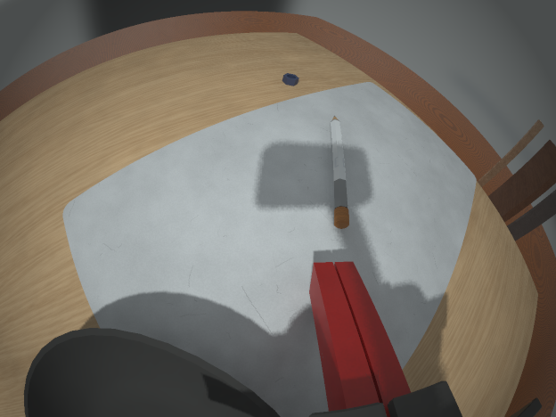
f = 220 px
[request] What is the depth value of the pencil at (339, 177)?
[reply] 0.152m
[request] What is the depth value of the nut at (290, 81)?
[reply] 0.222m
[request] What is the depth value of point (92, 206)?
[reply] 0.112m
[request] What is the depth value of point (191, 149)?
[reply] 0.151m
